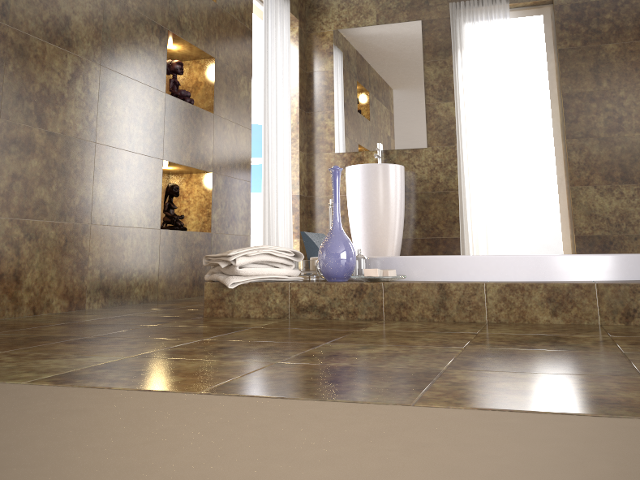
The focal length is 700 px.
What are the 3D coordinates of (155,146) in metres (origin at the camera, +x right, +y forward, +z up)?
(-0.84, 3.56, 0.47)

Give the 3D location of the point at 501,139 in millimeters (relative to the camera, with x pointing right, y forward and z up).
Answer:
(1414, 5429, 778)

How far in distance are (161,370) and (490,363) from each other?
2.07ft

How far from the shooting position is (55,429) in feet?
3.04

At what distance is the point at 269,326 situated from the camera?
2263mm

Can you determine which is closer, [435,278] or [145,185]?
[435,278]

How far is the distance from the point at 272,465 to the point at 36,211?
2.25m

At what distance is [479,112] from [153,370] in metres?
4.56

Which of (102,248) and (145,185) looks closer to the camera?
(102,248)

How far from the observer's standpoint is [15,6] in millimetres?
2552

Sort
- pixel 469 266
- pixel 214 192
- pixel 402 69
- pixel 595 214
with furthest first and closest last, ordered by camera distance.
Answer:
1. pixel 402 69
2. pixel 595 214
3. pixel 214 192
4. pixel 469 266

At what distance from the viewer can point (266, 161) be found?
16.0 feet

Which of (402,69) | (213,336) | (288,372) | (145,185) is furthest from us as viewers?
(402,69)

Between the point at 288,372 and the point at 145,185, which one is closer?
the point at 288,372

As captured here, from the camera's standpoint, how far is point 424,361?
4.86ft

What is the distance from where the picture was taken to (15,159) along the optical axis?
2602mm

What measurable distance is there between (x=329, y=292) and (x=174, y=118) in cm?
172

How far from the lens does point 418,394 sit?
1129mm

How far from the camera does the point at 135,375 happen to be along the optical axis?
1.32 m

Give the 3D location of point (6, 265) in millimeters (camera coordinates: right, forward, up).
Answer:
(-1138, 2594, -90)

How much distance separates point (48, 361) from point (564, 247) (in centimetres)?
456

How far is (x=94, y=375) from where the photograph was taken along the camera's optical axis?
52.1 inches

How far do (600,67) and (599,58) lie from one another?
2.8 inches
